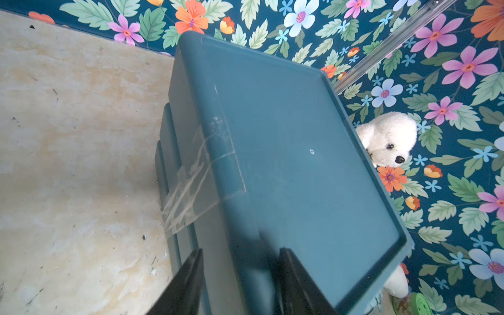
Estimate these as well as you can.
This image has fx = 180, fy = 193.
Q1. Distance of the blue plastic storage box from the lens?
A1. Around 12.3 centimetres.

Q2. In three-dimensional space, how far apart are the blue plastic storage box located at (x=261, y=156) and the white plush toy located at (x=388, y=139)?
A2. Around 44.7 centimetres.

